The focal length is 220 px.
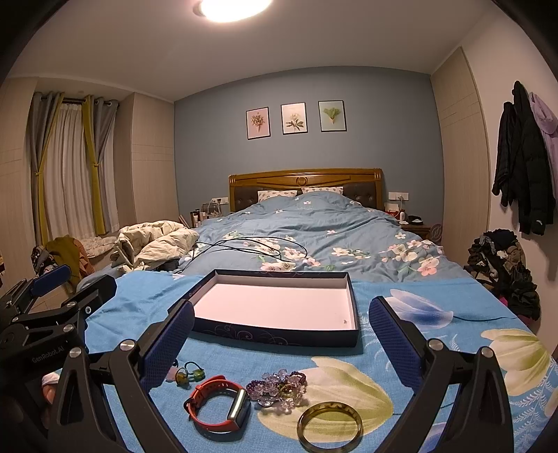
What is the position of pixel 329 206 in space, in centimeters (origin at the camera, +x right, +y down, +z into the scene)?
(43.5, -30.7, 184.2)

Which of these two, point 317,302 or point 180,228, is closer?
point 317,302

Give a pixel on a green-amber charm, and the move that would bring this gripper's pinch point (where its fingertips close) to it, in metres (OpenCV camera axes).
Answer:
[188, 375], offset (-0.116, 0.132, 0.085)

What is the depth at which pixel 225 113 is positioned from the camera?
7.876 ft

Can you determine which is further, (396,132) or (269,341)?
(396,132)

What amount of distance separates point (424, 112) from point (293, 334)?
284.5 centimetres

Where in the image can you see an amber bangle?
[330,427]

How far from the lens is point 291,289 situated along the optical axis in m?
0.435

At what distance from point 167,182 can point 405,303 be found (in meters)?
3.105

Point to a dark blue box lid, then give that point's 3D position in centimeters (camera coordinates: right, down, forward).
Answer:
[276,336], at (-0.6, 13.0, 27.2)

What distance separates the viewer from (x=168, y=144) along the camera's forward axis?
256.6 cm

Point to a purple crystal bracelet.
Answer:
[277,387]

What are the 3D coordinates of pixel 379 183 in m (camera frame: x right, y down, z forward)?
(1.105, -0.640, 2.132)

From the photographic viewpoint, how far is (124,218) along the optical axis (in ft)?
7.287

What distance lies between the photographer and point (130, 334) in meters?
0.274

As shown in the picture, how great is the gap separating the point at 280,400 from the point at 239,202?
252.3cm

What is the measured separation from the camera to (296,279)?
0.441 metres

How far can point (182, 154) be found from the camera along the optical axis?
2.700 m

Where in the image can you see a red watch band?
[218,404]

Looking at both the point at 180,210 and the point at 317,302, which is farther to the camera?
the point at 180,210

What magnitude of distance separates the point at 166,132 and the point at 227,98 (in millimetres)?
1008

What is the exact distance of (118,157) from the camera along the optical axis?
201.6 centimetres
